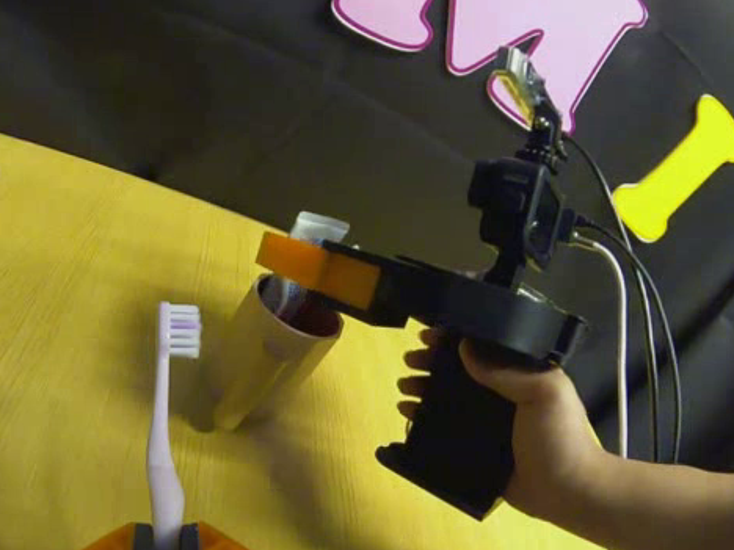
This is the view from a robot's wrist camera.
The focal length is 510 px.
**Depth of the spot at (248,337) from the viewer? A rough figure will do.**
Approximately 33 cm

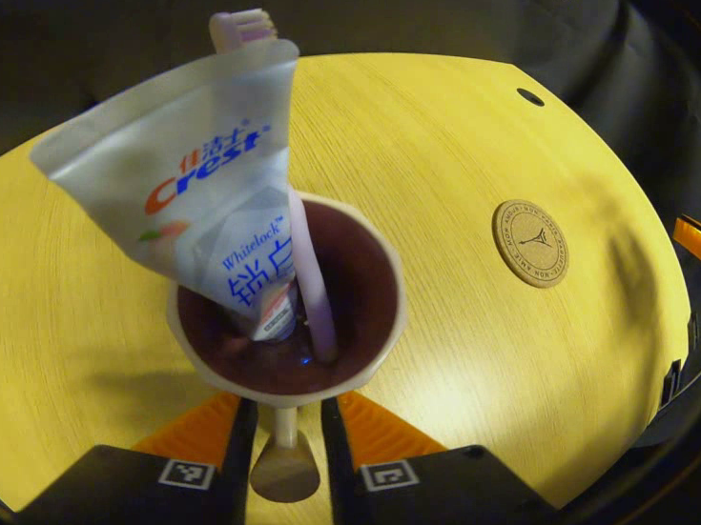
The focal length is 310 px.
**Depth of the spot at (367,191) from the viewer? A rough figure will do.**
Approximately 23 cm

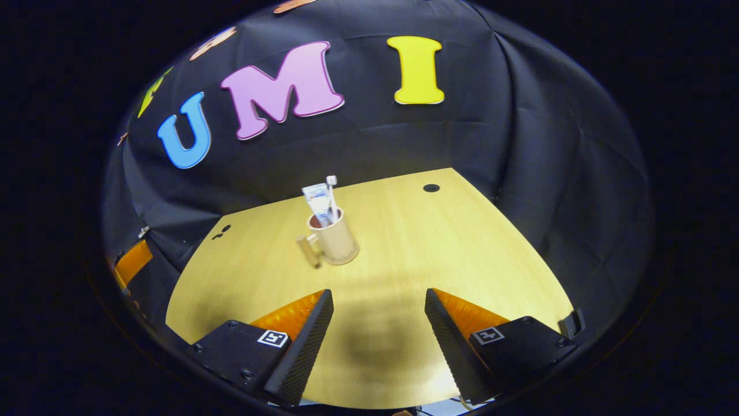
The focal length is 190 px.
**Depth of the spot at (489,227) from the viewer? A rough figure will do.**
Approximately 39 cm

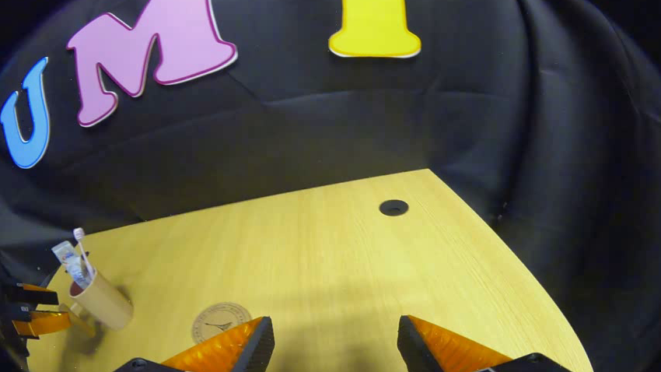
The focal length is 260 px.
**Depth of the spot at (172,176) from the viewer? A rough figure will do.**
Approximately 47 cm

